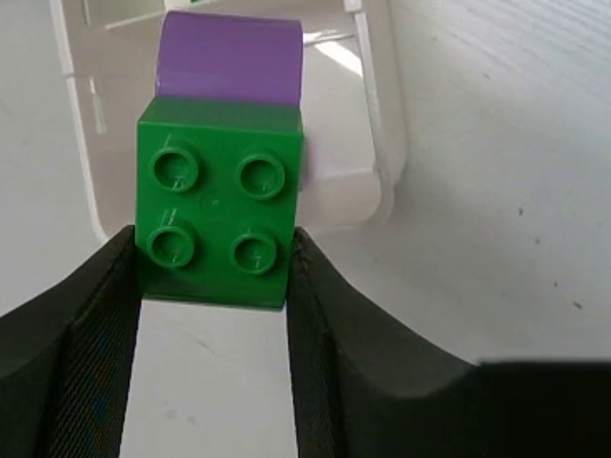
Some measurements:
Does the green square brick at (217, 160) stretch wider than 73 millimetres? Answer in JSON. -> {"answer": false}
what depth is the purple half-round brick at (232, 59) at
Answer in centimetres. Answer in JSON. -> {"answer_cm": 14.4}
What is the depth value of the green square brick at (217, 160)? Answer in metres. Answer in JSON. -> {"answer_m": 0.126}
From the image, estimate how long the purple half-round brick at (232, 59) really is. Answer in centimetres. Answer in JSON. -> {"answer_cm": 3.1}
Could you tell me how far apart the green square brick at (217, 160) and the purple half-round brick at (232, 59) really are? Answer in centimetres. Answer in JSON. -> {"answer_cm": 2.9}
